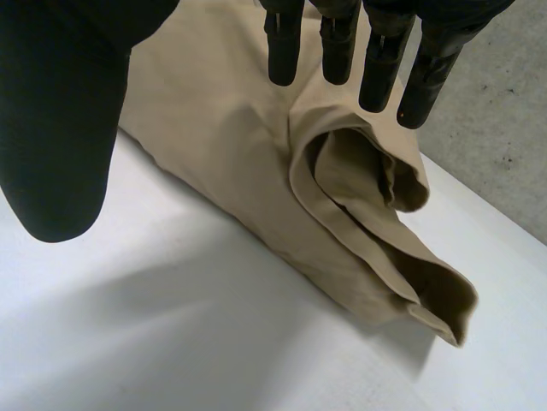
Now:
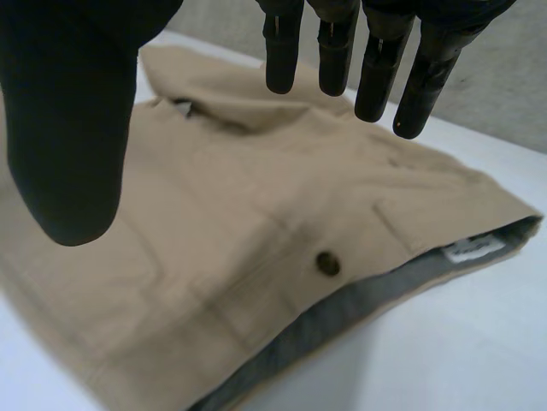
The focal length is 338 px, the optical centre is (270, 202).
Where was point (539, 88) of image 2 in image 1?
out of view
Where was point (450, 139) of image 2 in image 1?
[478, 214]
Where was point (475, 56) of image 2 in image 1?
[532, 140]
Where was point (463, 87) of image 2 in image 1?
[509, 167]
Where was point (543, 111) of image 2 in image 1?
out of view
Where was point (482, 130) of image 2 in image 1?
[514, 218]
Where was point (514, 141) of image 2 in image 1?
[544, 242]
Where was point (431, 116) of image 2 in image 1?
[464, 186]
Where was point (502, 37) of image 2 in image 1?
out of view
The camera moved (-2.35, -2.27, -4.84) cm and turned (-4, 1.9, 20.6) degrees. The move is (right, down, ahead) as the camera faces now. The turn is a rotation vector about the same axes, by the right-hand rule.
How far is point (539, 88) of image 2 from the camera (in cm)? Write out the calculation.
Same point in image 1: out of view, so can't triangulate
Depth ~ 57.8 cm
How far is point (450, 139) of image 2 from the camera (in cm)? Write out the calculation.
Same point in image 1: (478, 214)
Lens distortion: small
Corrected for the turn = (478, 214) rotated by (4, -1.9, -20.6) degrees = (451, 120)
Parallax in y = 120 - 139 = -19 px
Pixels from centre = 120 - 202 = -82 px
Depth = (focal length * move down - pixels from centre * move ahead) / parallax = (338 * (-2.27) - (-82) * (-4.84)) / (-19) = (-767.26 - 396.88) / (-19) = -1164.14 / (-19) = 61.3 cm
